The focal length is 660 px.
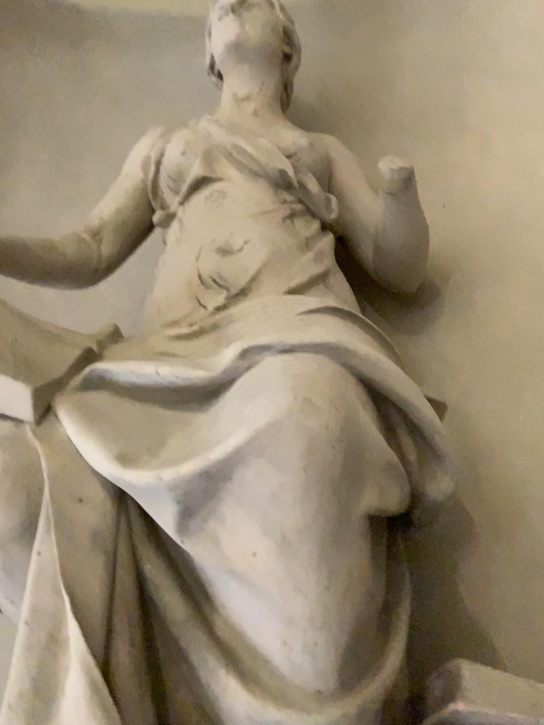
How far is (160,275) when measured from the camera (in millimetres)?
2040

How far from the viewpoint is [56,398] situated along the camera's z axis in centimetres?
141

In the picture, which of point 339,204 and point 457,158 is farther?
point 457,158

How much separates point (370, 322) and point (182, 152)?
83 cm

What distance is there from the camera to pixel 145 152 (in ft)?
7.67

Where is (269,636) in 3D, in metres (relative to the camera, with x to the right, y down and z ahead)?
(-0.01, 0.48, 1.17)

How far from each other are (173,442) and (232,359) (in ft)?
0.63

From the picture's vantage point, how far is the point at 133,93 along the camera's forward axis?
3.20 metres

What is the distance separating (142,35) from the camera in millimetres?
3353

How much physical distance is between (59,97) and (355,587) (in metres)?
2.79

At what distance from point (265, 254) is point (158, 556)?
0.95 m

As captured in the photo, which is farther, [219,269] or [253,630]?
[219,269]

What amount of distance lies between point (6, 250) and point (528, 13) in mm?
2152

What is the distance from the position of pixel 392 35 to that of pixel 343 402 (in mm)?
2402

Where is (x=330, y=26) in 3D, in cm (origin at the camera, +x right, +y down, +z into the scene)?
(29, -164, 319)

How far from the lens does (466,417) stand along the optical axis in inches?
87.8

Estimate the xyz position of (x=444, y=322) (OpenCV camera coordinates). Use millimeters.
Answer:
(625, -147, 2391)

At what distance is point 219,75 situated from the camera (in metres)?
2.53

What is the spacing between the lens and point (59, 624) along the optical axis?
3.84ft

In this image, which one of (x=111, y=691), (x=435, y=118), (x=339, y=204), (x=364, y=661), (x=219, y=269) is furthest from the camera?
(x=435, y=118)

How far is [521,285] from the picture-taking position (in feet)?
7.43

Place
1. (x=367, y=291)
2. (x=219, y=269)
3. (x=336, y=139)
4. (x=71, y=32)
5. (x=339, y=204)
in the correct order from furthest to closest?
(x=71, y=32) → (x=336, y=139) → (x=367, y=291) → (x=339, y=204) → (x=219, y=269)

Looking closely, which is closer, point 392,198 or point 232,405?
point 232,405
